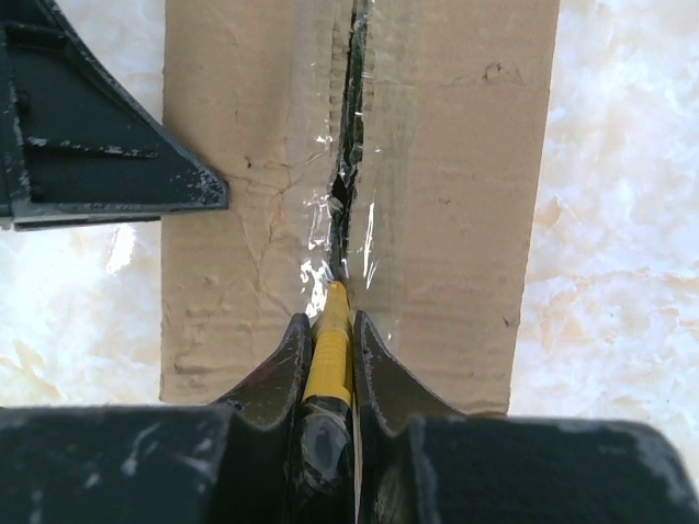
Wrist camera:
### depth from camera for the spot at (448, 467)
Report lengths in mm. Answer in JSON.
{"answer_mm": 32}

### What depth would a depth sensor at the camera report for the spot at (657, 48) (mm)? Answer in JSON.
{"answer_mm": 276}

### Is the spot at (347, 237) or the spot at (632, 160) the nearer one? Answer in JSON.
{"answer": "spot at (347, 237)"}

### Say the depth of the spot at (477, 44). Report lengths in mm. Answer in JSON.
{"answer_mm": 182}

